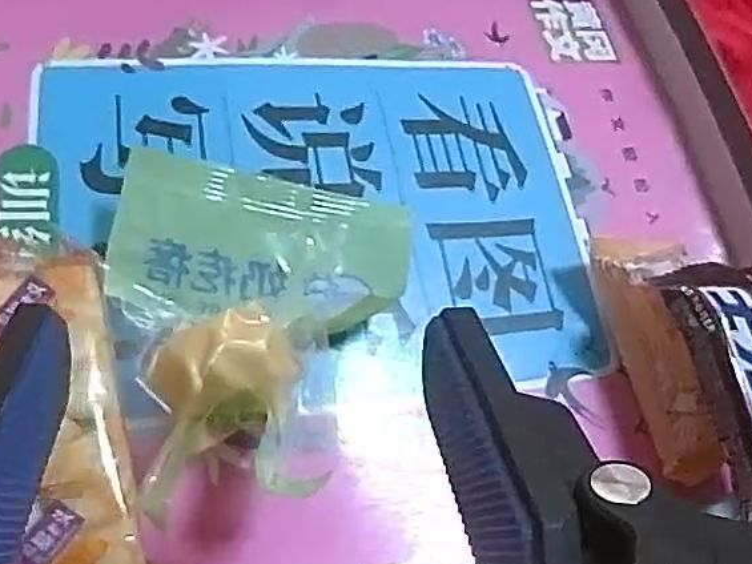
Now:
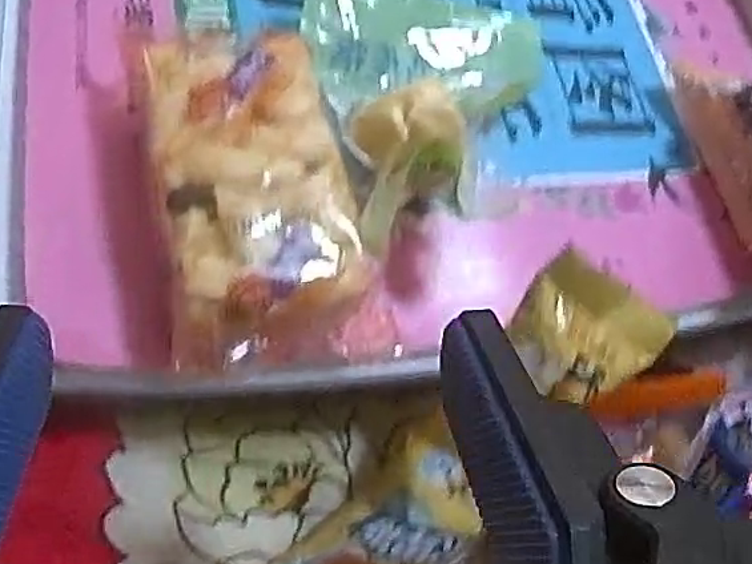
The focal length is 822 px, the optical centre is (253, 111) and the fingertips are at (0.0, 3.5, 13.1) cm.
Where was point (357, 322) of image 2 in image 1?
out of view
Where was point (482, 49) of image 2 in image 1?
[340, 244]
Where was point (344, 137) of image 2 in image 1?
[136, 380]
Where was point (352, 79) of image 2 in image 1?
[172, 290]
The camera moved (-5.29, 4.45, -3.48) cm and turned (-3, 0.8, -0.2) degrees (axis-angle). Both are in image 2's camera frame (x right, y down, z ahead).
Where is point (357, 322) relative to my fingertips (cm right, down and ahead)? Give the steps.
In image 1: out of view, so can't triangulate
Depth ~ 19.2 cm
Right of the camera ~ 2.5 cm
Down from the camera ~ 5.1 cm
Offset = (right, down, depth) - fingertips = (2.5, 5.1, 19.2) - (0.0, 3.5, 13.1) = (2.5, 1.6, 6.1) cm
Would the fingertips close on that exact spot? no
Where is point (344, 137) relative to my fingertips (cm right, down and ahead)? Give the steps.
In image 1: (136, 380)
Lens distortion: small
Corrected for the turn = (136, 380) rotated by (3, -0.8, 0.2) degrees = (125, 333)
Shift in x = 125 - 344 = -219 px
Pixels from centre = 125 - 253 = -128 px
Depth = (focal length * move right - pixels from centre * move ahead) / shift = (822 * (-5.29) - (-128) * (-3.48)) / (-219) = (-4348.38 - 445.44) / (-219) = -4793.82 / (-219) = 21.9 cm
Right of the camera = (x - centre x) * depth / focal length = (344 - 253) * 21.9 / 822 = 2.4 cm
Down from the camera = (y - centre y) * depth / focal length = (137 - 111) * 21.9 / 822 = 0.7 cm
Offset = (right, down, depth) - fingertips = (2.4, 0.7, 21.9) - (0.0, 3.5, 13.1) = (2.4, -2.8, 8.8) cm
Would the fingertips close on that exact spot? no
